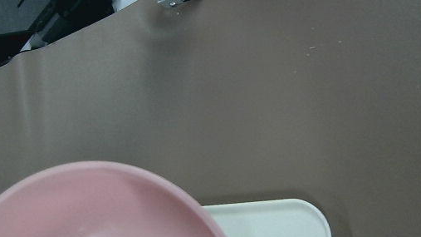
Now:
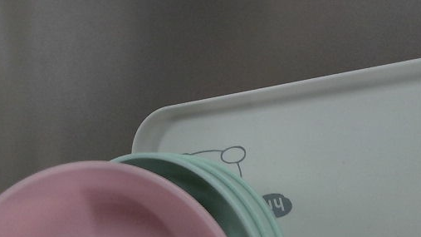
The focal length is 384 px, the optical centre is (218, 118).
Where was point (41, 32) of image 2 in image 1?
[53, 149]
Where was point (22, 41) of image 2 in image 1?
[43, 154]
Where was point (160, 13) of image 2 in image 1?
[116, 149]
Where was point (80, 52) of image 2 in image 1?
hidden
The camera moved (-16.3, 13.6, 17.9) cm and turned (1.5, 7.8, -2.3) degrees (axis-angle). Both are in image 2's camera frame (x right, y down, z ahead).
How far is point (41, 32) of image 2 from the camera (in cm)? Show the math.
In image 1: (53, 149)
Lens distortion: small
Corrected for the turn = (53, 149) rotated by (-1.5, -7.8, 2.3) degrees = (-15, 154)
Disparity in y = 154 - 32 = 122 px
Pixels from centre = 154 - 118 = 36 px
Depth = (focal length * move down - pixels from centre * move ahead) / disparity = (384 * 13.6 - 36 * 17.9) / 122 = (5222.4 - 644.4) / 122 = 4578 / 122 = 37.5 cm
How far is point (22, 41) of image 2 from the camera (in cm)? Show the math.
In image 1: (43, 154)
Lens distortion: small
Corrected for the turn = (43, 154) rotated by (-1.5, -7.8, 2.3) degrees = (-27, 159)
Disparity in y = 159 - 41 = 118 px
Pixels from centre = 159 - 118 = 41 px
Depth = (focal length * move down - pixels from centre * move ahead) / disparity = (384 * 13.6 - 41 * 17.9) / 118 = (5222.4 - 733.9) / 118 = 4488.5 / 118 = 38.0 cm
